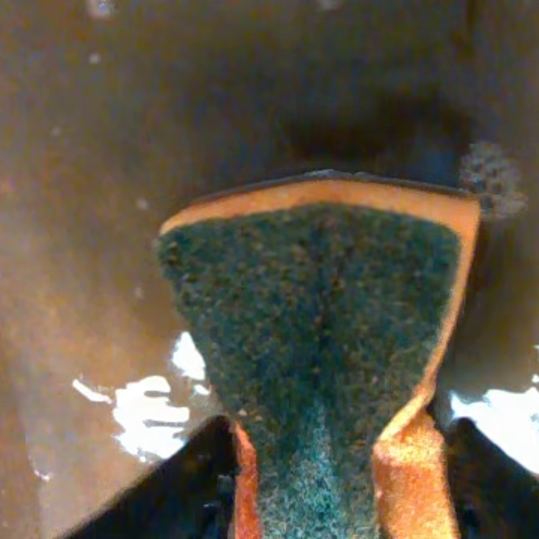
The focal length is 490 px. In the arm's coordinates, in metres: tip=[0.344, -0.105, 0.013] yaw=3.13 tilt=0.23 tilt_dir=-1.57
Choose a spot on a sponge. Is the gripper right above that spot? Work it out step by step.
Sponge: at (315, 262)
Where the gripper would land: (336, 442)
Gap right in the image ≈ -0.003 m
Gap up in the image ≈ 0.038 m
Image right, in the arm's axes = (cos(yaw), sin(yaw)) = (cos(3.13), sin(3.13)) = (-1.000, 0.012)
Image up, in the arm's axes = (-sin(yaw), cos(yaw)) = (-0.012, -1.000)
Move = gap right × image right + gap up × image up = -0.003 × (-1.000, 0.012) + 0.038 × (-0.012, -1.000) = (0.003, -0.038) m
New position = tip + move = (0.344, -0.105) + (0.003, -0.038) = (0.347, -0.143) m
Distance to move = √(0.003² + (-0.038)²) = 0.038 m
Lined up (within 0.02 m)? 0.038 ≥ 0.02, so no
